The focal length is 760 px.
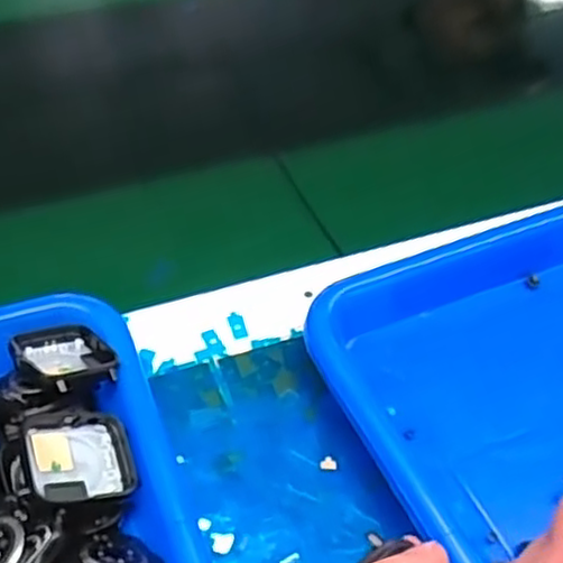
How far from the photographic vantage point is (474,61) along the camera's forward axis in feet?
4.168

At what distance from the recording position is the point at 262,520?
312 mm

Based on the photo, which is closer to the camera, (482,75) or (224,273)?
(482,75)

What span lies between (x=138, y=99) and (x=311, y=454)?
69.87 inches

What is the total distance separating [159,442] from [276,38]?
1.727 meters

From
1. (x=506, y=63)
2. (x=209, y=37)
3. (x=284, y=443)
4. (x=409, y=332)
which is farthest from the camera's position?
(x=209, y=37)

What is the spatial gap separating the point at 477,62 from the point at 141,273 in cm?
116.4

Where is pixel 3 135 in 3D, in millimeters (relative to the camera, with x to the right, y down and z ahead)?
(-711, -375, 1932)

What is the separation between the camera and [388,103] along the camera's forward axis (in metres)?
1.735

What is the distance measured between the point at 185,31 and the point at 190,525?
5.891ft

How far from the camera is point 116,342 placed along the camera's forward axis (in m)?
0.331

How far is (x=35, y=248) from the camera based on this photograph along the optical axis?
81.20 inches

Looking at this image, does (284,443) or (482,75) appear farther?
(482,75)

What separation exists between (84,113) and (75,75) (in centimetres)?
9.7

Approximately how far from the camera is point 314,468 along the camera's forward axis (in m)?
0.332

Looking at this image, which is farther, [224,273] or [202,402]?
[224,273]

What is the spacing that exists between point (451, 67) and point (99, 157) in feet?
3.428

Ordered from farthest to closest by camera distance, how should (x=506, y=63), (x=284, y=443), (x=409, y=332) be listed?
1. (x=506, y=63)
2. (x=409, y=332)
3. (x=284, y=443)

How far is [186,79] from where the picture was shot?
6.456ft

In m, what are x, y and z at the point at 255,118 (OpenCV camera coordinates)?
(-0.069, -0.424, 1.995)

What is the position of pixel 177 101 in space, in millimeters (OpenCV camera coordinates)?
(-271, -469, 1990)

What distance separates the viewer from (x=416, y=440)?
13.31 inches

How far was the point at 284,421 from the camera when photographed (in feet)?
1.134
